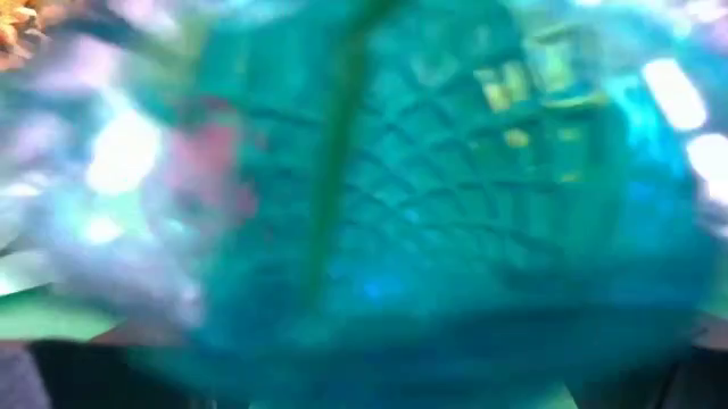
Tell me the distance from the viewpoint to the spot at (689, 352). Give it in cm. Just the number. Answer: 5.8
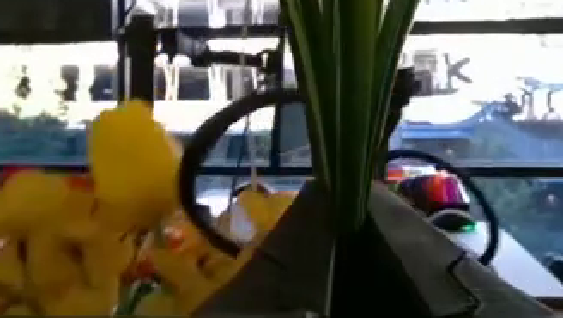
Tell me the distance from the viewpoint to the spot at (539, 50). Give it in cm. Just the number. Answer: 322.1
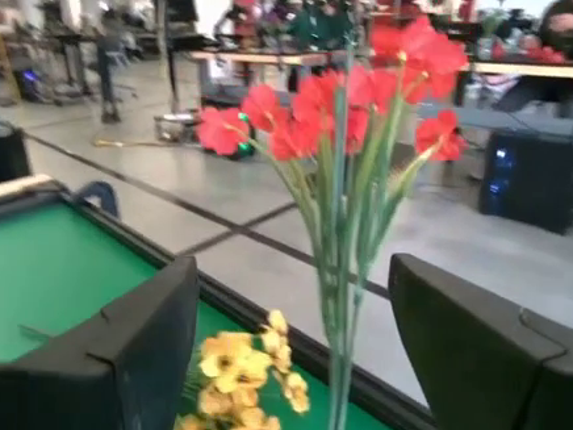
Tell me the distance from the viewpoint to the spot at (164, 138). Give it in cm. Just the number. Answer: 397.0
